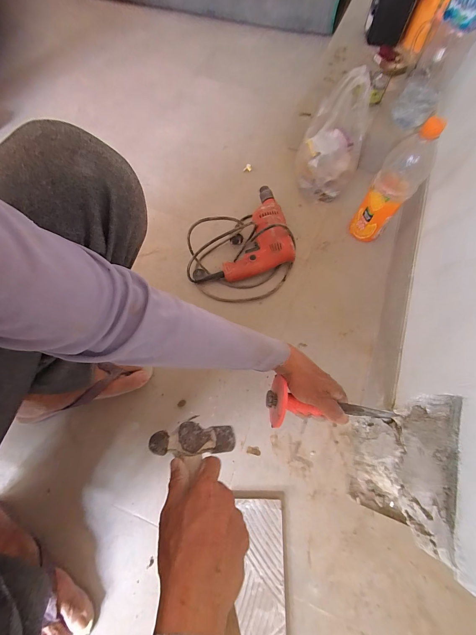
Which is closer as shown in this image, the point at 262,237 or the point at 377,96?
the point at 262,237

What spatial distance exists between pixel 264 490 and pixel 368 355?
1.095 feet

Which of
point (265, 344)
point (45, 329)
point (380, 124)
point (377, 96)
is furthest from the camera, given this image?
point (377, 96)

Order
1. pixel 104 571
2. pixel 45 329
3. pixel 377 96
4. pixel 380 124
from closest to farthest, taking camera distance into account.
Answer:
pixel 45 329 → pixel 104 571 → pixel 380 124 → pixel 377 96

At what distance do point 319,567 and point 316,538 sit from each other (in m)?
0.037

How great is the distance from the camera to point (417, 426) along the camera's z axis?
0.339 meters

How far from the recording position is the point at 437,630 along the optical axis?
1.254ft

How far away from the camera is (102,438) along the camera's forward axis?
478 mm

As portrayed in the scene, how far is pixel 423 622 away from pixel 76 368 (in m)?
0.644

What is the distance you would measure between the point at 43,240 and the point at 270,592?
21.63 inches

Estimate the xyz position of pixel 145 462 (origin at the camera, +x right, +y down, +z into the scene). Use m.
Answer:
(-0.167, 0.262, 0.467)

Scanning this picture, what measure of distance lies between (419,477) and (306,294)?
40.1 centimetres

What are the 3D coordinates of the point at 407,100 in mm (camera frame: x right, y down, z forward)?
(472, -601, 717)

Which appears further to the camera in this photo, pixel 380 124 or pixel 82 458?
pixel 380 124

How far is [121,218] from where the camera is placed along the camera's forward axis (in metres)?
0.244

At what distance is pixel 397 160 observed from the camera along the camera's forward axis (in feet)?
1.676

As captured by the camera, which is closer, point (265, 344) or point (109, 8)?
point (265, 344)

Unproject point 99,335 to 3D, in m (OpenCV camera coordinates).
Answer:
(-0.131, 0.017, 0.245)

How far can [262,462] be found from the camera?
468 millimetres

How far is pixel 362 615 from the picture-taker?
1.275 ft

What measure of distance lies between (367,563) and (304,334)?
396 mm

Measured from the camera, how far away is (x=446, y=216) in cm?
44.7

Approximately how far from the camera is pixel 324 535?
42.8cm
